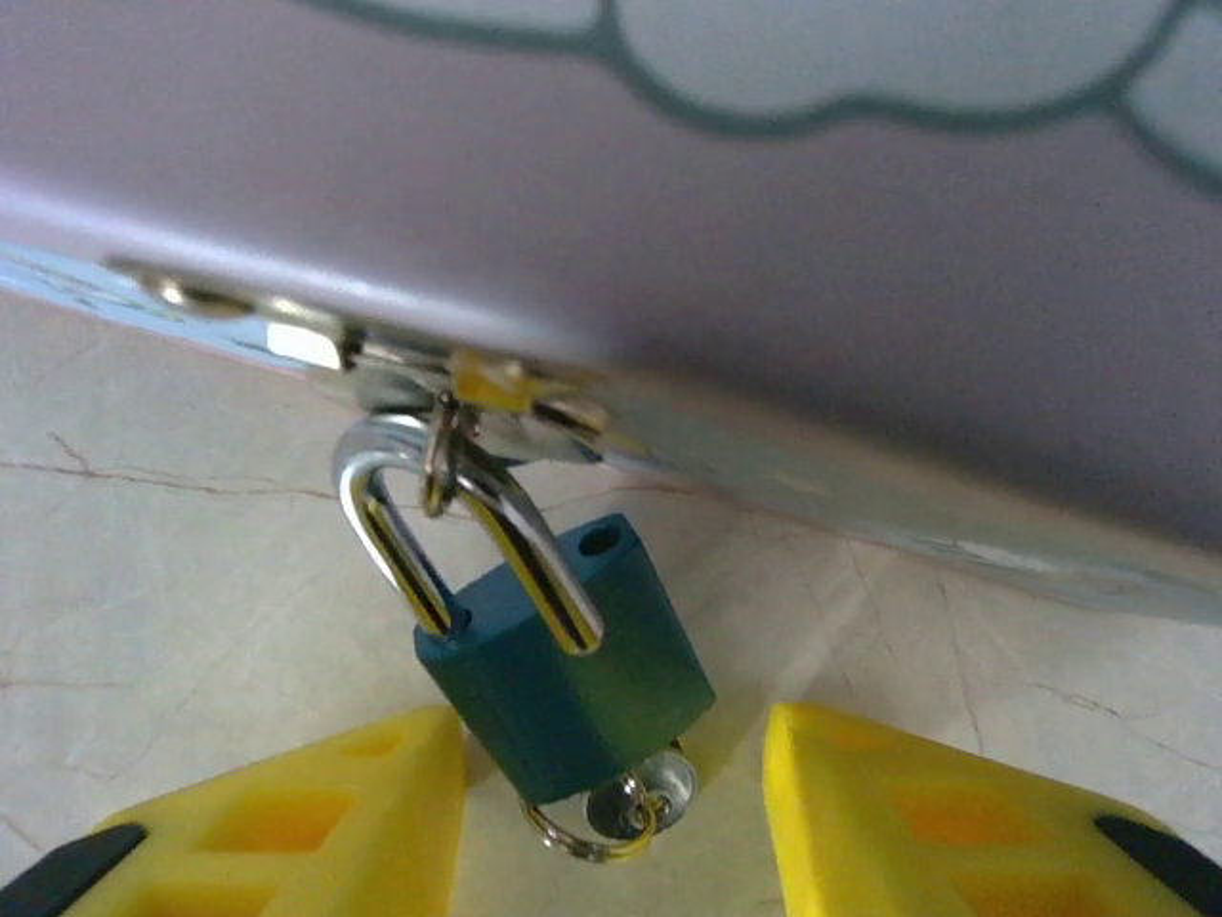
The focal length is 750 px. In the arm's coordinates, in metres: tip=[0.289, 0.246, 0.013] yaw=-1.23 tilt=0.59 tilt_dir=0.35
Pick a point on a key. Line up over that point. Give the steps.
Key: at (659, 788)
Going straight down, the gripper lands at: (614, 744)
Error right in the picture ≈ 0.006 m
Error up in the picture ≈ -0.005 m
Picture right, in the arm's axes = (cos(yaw), sin(yaw)) = (cos(-1.23), sin(-1.23)) = (0.334, -0.942)
Picture up, in the arm's axes = (-sin(yaw), cos(yaw)) = (0.942, 0.334)
Move = error right · picture right + error up · picture up = 0.006 · (0.334, -0.942) + (-0.005) · (0.942, 0.334) = (-0.003, -0.007) m
Target = tip + move = (0.289, 0.246) + (-0.003, -0.007) = (0.286, 0.239) m
Distance to move = √((-0.003)² + (-0.007)²) = 0.008 m
Lined up before moving (within 0.02 m)? 0.008 < 0.02, so yes
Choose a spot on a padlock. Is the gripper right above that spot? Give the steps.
Padlock: at (573, 669)
Going straight down, the gripper lands at: (614, 744)
Error right in the picture ≈ -0.003 m
Error up in the picture ≈ 0.012 m
Picture right, in the arm's axes = (cos(yaw), sin(yaw)) = (cos(-1.23), sin(-1.23)) = (0.334, -0.942)
Picture up, in the arm's axes = (-sin(yaw), cos(yaw)) = (0.942, 0.334)
Move = error right · picture right + error up · picture up = -0.003 · (0.334, -0.942) + 0.012 · (0.942, 0.334) = (0.010, 0.007) m
Target = tip + move = (0.289, 0.246) + (0.010, 0.007) = (0.299, 0.253) m
Distance to move = √(0.010² + 0.007²) = 0.012 m
Lined up (within 0.02 m)? 0.012 < 0.02, so yes
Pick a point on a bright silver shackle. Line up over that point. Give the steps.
Bright silver shackle: at (382, 516)
Going straight down, the gripper lands at: (614, 744)
Error right in the picture ≈ -0.020 m
Error up in the picture ≈ 0.026 m
Picture right, in the arm's axes = (cos(yaw), sin(yaw)) = (cos(-1.23), sin(-1.23)) = (0.334, -0.942)
Picture up, in the arm's axes = (-sin(yaw), cos(yaw)) = (0.942, 0.334)
Move = error right · picture right + error up · picture up = -0.020 · (0.334, -0.942) + 0.026 · (0.942, 0.334) = (0.018, 0.028) m
Target = tip + move = (0.289, 0.246) + (0.018, 0.028) = (0.307, 0.274) m
Distance to move = √(0.018² + 0.028²) = 0.033 m
Lined up before moving (within 0.02 m)? 0.033 ≥ 0.02, so no
